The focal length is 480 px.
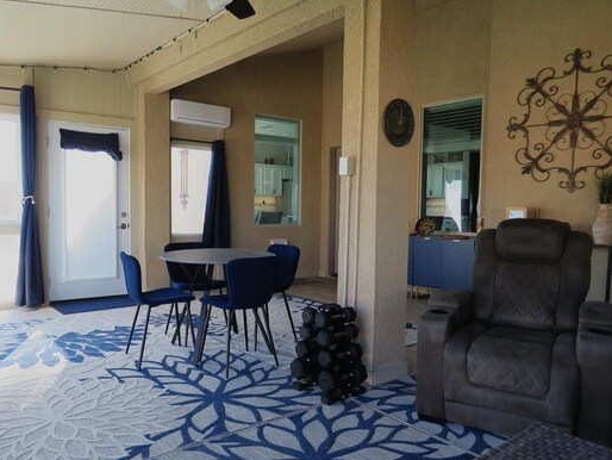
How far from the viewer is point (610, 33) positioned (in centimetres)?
453

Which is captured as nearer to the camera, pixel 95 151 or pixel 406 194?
pixel 406 194

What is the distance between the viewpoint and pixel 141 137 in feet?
20.1

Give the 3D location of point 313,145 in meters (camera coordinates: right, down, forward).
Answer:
(0.12, -1.36, 7.90)

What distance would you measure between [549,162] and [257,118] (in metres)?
4.01

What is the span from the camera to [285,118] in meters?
7.54

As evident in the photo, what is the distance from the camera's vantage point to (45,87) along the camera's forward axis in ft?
18.1

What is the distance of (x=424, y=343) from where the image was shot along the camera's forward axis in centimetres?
276

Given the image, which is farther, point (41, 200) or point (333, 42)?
point (333, 42)

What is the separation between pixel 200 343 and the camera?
3.65 metres

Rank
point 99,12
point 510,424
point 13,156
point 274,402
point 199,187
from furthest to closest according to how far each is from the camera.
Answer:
point 199,187
point 13,156
point 99,12
point 274,402
point 510,424

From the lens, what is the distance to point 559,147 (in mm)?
4846

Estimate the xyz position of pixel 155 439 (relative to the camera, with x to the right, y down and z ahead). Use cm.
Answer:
(-79, 109, 247)

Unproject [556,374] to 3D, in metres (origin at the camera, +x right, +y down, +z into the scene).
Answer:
(1.22, 0.71, 2.42)

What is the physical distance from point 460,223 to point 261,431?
4452mm

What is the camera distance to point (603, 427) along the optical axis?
238 cm

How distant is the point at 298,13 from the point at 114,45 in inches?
88.8

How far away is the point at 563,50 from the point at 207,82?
4.25 meters

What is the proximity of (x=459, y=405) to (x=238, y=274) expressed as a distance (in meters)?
1.62

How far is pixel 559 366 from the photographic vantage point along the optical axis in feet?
7.98

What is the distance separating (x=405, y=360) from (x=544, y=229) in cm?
133

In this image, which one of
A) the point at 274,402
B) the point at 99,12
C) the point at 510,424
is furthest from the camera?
the point at 99,12

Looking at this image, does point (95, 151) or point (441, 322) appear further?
point (95, 151)
